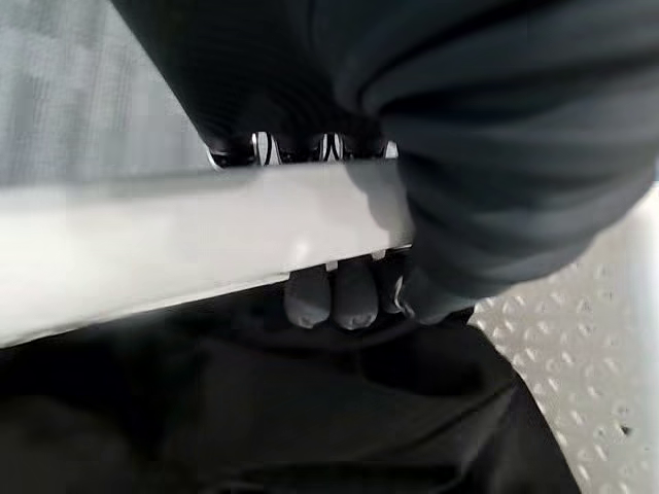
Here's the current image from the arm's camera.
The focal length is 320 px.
Prompt: Which one is farther, camera-wise: the point at (x=413, y=150) or the point at (x=133, y=159)?
A: the point at (x=413, y=150) B: the point at (x=133, y=159)
Response: B

Prompt: What's the z-distance of the point at (x=70, y=169) from the camera?
A: 13.2 inches B: 8.1 inches C: 4.9 inches D: 21.7 inches
Response: D

Prompt: How long would a straight line from the point at (x=227, y=79) to the point at (x=236, y=426) be?
A: 2.4 inches B: 4.6 inches
Response: B

Prompt: Can you tell me whether the point at (x=43, y=152) or the point at (x=236, y=426) is closer to the camera?
A: the point at (x=43, y=152) B: the point at (x=236, y=426)
Response: B

